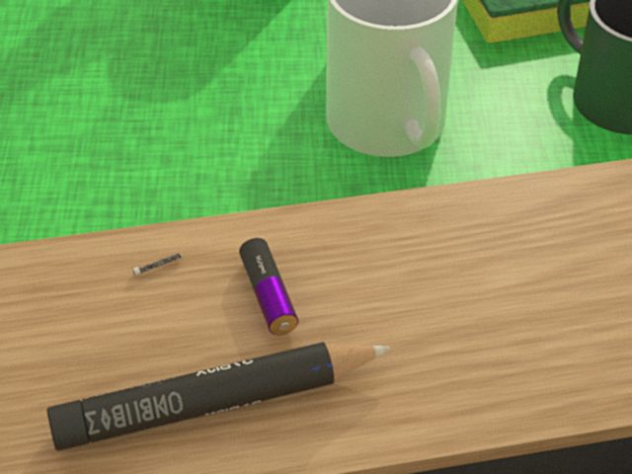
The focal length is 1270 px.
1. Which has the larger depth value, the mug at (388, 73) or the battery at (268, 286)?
The mug.
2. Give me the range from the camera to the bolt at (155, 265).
602 millimetres.
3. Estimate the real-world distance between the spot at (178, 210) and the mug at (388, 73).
169 millimetres.
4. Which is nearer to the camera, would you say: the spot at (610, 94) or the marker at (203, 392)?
The marker at (203, 392).
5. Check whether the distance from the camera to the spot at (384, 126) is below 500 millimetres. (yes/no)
No.
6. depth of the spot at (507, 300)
591 millimetres.
